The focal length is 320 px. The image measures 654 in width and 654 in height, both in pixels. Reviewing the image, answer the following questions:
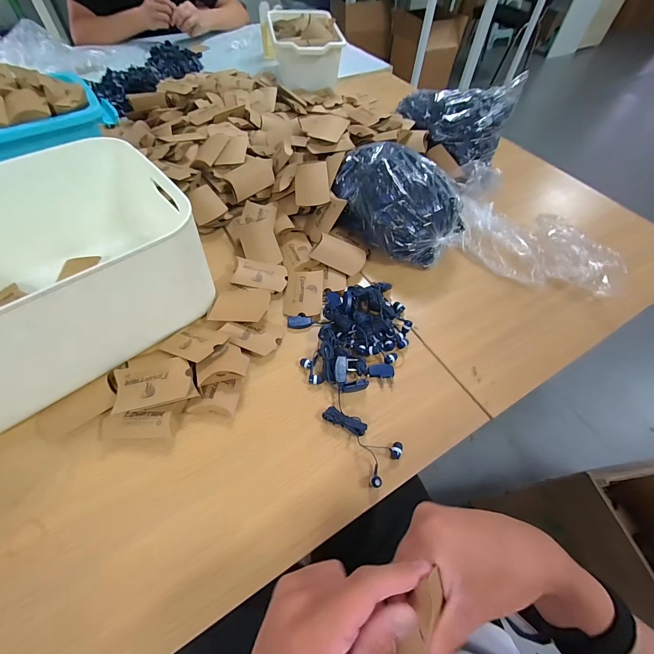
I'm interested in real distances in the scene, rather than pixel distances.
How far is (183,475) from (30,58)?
1288 millimetres

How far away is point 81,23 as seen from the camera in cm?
120.6

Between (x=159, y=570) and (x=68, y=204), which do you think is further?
(x=68, y=204)

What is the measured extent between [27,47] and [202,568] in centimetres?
138.8

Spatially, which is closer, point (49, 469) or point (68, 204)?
point (49, 469)

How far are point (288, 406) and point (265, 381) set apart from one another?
4.6 centimetres

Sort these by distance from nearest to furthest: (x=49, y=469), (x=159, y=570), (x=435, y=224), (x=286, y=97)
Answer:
(x=159, y=570) < (x=49, y=469) < (x=435, y=224) < (x=286, y=97)

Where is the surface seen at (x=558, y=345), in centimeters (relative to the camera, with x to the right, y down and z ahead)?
(37.3, 3.0, 51.5)

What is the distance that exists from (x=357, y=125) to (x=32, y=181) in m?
0.548

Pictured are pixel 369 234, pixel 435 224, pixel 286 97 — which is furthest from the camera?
pixel 286 97

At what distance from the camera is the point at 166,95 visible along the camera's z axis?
81.5 cm

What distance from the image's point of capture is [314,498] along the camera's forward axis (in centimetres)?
34.6

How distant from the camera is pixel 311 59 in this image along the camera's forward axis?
88.0cm

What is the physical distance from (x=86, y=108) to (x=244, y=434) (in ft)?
1.930

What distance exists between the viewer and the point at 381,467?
1.210 ft

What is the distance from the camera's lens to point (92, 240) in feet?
1.759

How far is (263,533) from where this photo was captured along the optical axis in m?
0.332

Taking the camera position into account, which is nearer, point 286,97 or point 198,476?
point 198,476

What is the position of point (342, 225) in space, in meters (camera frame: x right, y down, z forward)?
(0.027, -0.179, 0.565)

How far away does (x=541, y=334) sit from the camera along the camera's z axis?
520 mm

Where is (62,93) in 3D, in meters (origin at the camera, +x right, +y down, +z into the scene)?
(-0.429, -0.378, 0.518)

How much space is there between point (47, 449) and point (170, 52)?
1.242 m

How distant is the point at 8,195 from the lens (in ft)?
1.488
